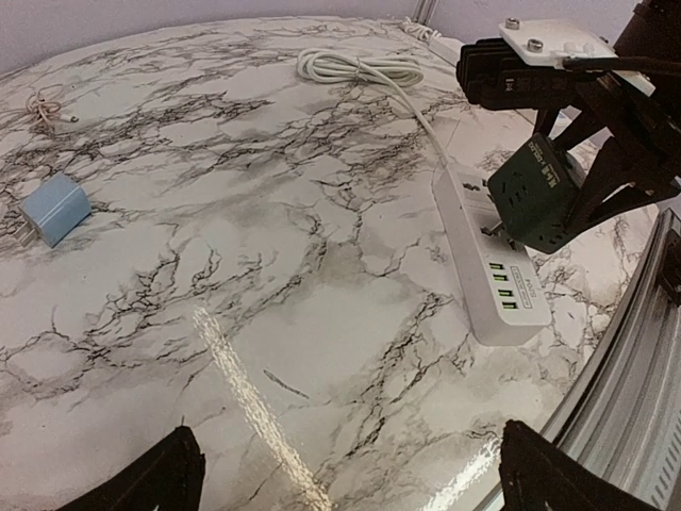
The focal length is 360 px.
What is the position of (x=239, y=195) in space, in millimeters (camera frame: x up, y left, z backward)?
(51, 81, -261)

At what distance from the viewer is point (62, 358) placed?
0.515 ft

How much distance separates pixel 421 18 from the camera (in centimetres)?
75.7

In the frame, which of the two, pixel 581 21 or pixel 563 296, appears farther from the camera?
pixel 581 21

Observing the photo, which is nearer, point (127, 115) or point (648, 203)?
point (648, 203)

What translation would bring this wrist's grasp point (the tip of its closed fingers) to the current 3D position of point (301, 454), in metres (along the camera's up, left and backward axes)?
(-0.044, 0.024, -0.071)

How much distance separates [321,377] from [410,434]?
0.195 feet

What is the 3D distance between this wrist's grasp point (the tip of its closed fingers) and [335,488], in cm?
8.8

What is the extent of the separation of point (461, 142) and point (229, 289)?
0.314m

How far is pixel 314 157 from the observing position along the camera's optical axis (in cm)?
30.8

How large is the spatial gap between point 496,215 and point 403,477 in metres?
0.203

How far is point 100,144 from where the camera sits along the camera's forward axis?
0.865 ft

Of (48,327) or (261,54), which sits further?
(261,54)

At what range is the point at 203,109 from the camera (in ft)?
1.059

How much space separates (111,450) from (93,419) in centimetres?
2.0

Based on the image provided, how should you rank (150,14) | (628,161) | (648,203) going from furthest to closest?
(150,14)
(648,203)
(628,161)

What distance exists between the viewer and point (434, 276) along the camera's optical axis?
25.6 centimetres

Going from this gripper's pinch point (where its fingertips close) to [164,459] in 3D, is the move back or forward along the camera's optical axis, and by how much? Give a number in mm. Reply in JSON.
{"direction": "back", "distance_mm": 21}

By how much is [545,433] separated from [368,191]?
230mm

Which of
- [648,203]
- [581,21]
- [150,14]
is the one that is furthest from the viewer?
[581,21]

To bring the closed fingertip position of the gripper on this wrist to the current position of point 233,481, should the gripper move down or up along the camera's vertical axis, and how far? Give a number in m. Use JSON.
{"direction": "down", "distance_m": 0.054}

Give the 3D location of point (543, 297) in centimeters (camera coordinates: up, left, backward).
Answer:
(-2.4, -13.7, -22.6)

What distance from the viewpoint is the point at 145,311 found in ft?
0.621

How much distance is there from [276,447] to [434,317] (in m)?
0.131

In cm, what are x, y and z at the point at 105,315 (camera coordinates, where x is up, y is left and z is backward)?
(-3.1, 14.4, -18.0)

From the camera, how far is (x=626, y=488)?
17.5cm

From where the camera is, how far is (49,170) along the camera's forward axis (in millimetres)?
233
